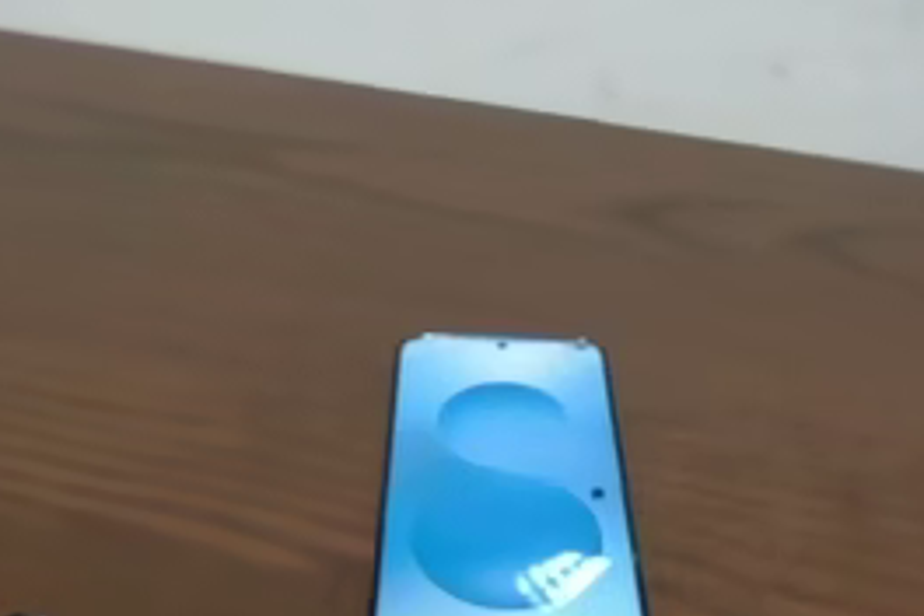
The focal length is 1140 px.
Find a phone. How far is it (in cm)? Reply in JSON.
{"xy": [509, 579], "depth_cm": 31.5}
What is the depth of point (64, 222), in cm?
46.5
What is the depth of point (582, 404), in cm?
38.4
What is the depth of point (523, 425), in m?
0.37
